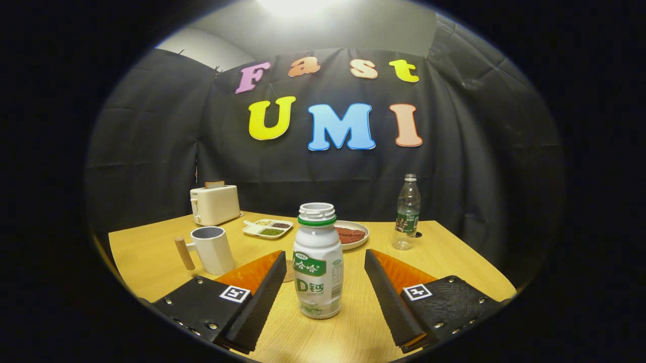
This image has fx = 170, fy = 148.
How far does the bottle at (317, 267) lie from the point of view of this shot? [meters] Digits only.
0.140
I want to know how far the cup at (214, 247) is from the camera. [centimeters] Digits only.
26.3
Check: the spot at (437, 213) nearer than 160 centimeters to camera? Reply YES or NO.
YES
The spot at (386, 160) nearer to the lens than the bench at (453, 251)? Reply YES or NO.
NO
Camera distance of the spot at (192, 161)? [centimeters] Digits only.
104.0
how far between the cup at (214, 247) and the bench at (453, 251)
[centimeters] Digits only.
58.5
